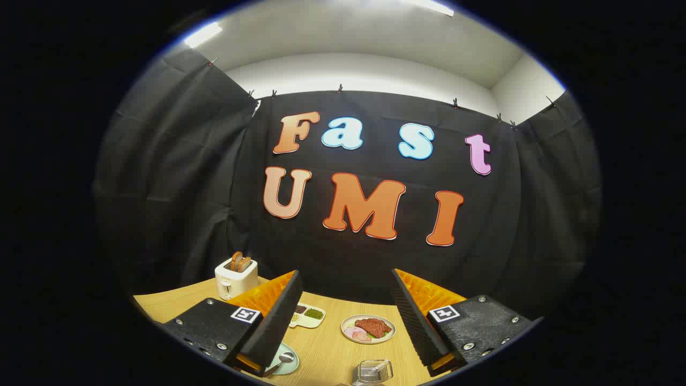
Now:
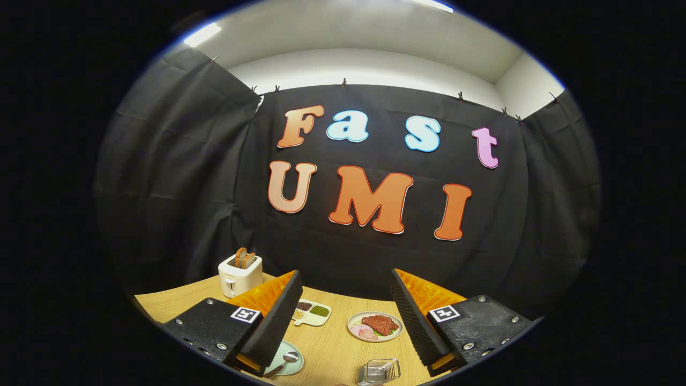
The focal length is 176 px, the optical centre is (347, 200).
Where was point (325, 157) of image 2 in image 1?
[320, 164]
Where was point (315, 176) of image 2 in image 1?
[310, 182]
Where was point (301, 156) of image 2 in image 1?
[296, 163]
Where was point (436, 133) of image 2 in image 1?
[429, 140]
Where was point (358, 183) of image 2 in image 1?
[352, 190]
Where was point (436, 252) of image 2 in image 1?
[428, 257]
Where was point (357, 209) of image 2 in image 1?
[351, 216]
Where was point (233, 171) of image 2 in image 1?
[229, 176]
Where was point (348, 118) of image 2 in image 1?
[343, 125]
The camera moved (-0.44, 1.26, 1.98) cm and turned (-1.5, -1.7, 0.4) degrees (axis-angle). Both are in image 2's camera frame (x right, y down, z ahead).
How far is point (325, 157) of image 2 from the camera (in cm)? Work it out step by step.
Match in image 1: (320, 164)
Lens distortion: too large to triangulate
Depth ≈ 92.8 cm
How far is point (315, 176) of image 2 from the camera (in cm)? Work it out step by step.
Match in image 1: (310, 182)
Lens distortion: small
Without the rotation = (310, 182) rotated by (1.5, 1.7, -0.4) degrees = (315, 178)
Disparity in y = 178 - 176 = 2 px, too small to triangulate
Depth ≈ 93.4 cm
